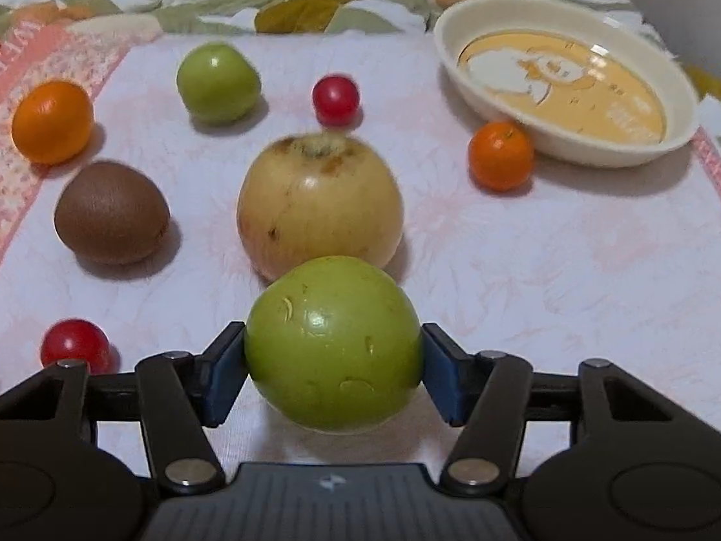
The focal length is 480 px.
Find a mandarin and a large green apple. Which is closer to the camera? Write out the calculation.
Mandarin: at (52, 125), depth: about 26.3 cm
Large green apple: at (332, 335), depth: about 11.4 cm
Comparison: 11.4 < 26.3
Closer: large green apple
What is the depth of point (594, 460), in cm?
5.4
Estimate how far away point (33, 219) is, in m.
0.257
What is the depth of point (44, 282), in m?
0.226
